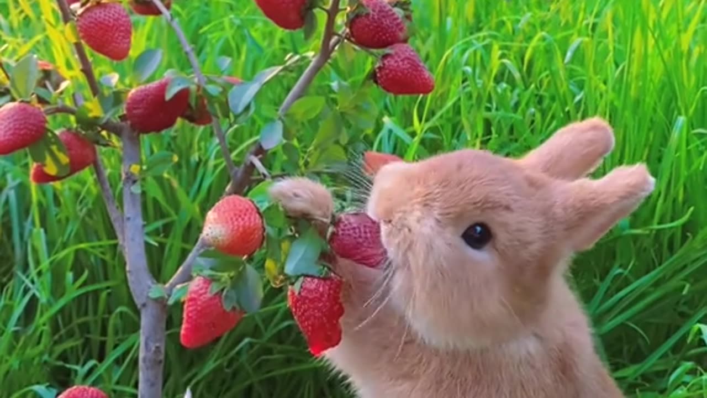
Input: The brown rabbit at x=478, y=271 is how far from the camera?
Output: ~835 mm
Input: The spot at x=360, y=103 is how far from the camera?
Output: ~839 mm
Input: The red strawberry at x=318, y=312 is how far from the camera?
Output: ~805 mm
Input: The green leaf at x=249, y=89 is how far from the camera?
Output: ~797 mm
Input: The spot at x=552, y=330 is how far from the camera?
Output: ~888 mm
